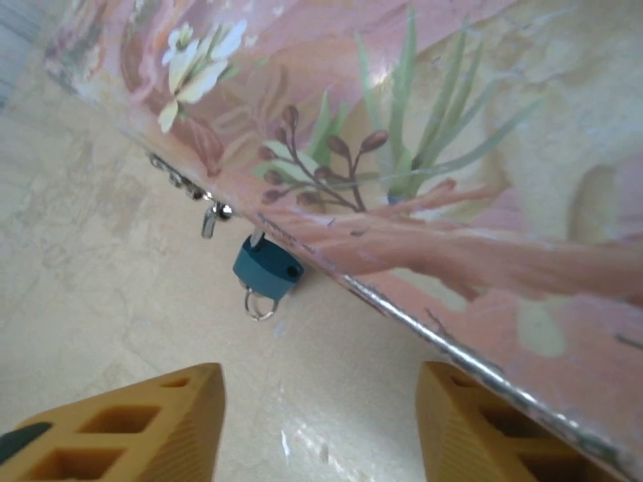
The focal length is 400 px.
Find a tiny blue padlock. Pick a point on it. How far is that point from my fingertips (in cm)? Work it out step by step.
Where the fingertips would meet: at (322, 381), depth: about 9.4 cm
Tiny blue padlock: at (264, 266), depth: about 14.7 cm
Forward = object depth - fingertip depth = 14.7 - 9.4 = 5.3 cm
Right of the fingertips: about -2.1 cm
Down from the fingertips: about -2.4 cm
Total distance = sqrt(forward^2 + right^2 + down^2) = sqrt(5.3^2 + (-2.1)^2 + (-2.4)^2) = 6.2 cm
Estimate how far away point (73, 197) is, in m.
0.324
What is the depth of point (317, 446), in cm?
14.4
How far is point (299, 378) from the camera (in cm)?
15.6
